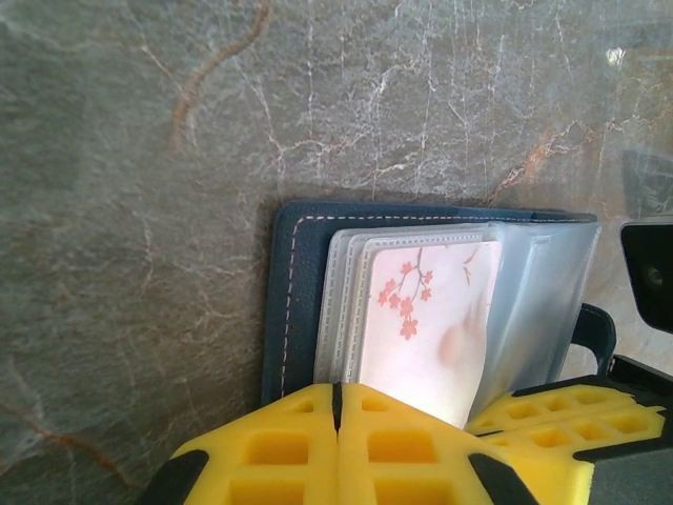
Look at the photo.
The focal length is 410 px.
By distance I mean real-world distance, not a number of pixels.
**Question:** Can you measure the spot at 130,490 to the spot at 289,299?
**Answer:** My estimate is 4.6 cm.

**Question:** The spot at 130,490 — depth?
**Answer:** I'd say 7.6 cm.

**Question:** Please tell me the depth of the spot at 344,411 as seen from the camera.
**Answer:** Somewhere near 7.7 cm.

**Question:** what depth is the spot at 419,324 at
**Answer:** That's 10.2 cm.

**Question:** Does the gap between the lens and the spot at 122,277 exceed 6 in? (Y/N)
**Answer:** N

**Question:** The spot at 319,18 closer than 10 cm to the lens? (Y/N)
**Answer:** Y

